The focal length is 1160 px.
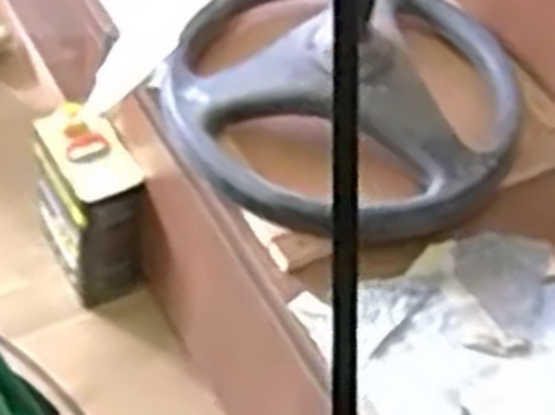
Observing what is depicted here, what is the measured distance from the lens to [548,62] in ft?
4.451

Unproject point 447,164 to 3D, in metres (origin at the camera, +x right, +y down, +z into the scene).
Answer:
(0.178, -0.046, 1.251)

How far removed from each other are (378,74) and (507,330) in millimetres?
306

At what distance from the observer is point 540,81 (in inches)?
54.29

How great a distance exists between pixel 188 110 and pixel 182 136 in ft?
0.101

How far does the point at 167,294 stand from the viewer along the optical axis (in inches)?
60.75

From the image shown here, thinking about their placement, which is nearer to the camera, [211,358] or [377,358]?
[377,358]

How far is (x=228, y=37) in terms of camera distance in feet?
4.518

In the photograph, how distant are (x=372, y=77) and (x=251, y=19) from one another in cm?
19.6

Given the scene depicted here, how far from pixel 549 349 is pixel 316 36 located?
414 millimetres

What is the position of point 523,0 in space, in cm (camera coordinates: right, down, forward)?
(27.4, -23.3, 133.6)

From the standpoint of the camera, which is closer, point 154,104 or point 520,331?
point 520,331

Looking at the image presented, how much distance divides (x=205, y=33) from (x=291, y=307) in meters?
0.384

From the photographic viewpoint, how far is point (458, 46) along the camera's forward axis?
1.407m

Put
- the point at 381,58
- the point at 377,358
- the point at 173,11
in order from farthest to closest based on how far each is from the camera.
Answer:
the point at 173,11 > the point at 381,58 > the point at 377,358

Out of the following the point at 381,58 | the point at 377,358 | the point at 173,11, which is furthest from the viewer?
the point at 173,11

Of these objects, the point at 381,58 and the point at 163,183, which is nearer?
the point at 381,58

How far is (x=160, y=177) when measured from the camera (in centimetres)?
145.3

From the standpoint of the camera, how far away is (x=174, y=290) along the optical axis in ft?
4.967

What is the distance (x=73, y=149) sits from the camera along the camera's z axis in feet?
4.932

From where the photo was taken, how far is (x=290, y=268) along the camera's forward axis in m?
1.215

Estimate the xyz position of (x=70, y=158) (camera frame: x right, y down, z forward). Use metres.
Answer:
(-0.270, -0.063, 1.498)

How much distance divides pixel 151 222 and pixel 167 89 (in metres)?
0.242
